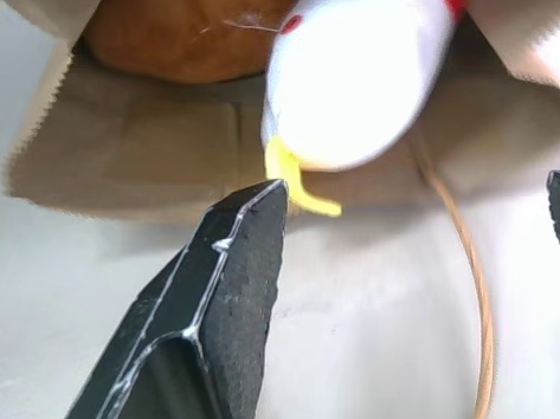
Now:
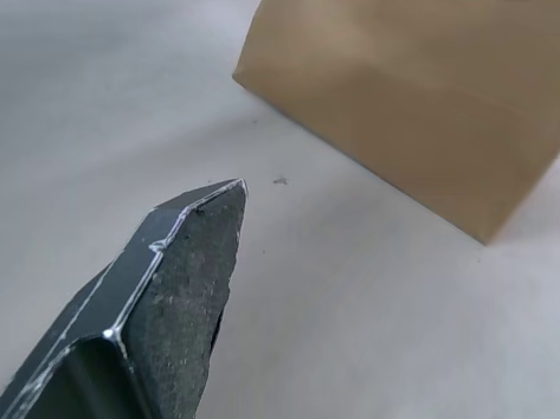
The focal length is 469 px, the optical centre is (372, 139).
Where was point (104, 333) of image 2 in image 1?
on the gripper
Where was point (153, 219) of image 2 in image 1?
on the gripper
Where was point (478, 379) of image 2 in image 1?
out of view
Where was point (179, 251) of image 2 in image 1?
on the gripper
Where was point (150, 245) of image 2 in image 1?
on the gripper
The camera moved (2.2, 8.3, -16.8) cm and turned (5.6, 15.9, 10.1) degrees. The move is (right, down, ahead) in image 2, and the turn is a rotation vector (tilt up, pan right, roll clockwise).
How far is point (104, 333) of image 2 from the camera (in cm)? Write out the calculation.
Same point in image 1: it moves with the camera, so can't triangulate
Depth: about 5.6 cm
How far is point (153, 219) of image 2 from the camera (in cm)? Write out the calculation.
Same point in image 1: it moves with the camera, so can't triangulate
Depth: about 7.4 cm
